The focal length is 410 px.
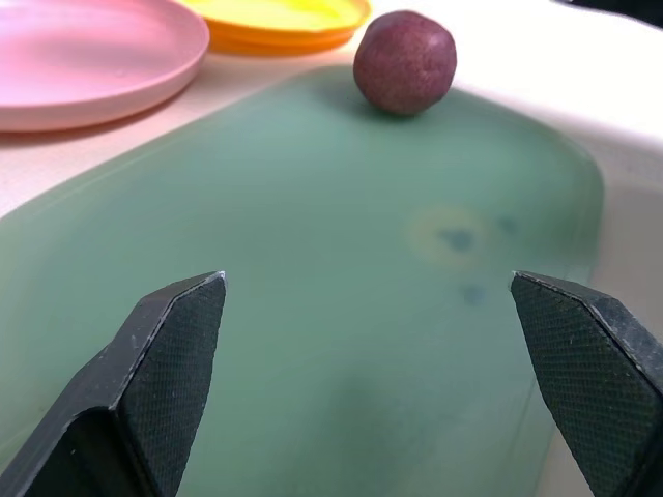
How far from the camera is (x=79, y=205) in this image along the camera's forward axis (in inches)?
7.06

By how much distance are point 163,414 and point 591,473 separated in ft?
0.245

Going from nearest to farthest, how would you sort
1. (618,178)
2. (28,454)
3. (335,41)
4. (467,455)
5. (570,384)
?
(28,454) → (570,384) → (467,455) → (618,178) → (335,41)

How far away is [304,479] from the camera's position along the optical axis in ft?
0.349

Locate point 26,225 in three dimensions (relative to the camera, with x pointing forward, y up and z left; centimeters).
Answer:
(16.8, 1.0, 12.7)

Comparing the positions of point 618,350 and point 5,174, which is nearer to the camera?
point 618,350

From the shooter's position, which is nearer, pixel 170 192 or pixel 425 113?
pixel 170 192

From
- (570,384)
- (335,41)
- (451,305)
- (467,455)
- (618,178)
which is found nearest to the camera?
(570,384)

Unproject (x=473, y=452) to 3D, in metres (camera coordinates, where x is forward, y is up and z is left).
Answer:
(0.121, -0.061, -0.043)

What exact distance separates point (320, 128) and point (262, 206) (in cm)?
8.0

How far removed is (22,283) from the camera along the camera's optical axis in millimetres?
148

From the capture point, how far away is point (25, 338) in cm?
13.3

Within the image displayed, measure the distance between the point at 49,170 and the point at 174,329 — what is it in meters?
0.173

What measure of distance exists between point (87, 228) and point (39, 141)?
0.081 m

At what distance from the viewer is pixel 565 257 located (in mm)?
192

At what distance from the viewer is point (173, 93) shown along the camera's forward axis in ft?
0.811

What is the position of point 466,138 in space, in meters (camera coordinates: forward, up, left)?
(0.257, 0.071, -0.085)

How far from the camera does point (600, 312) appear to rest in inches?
2.81

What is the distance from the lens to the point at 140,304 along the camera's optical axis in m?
0.075

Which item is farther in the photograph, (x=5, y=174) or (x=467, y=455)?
(x=5, y=174)

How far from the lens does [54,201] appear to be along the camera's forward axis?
0.180 metres

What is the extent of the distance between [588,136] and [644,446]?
0.292m
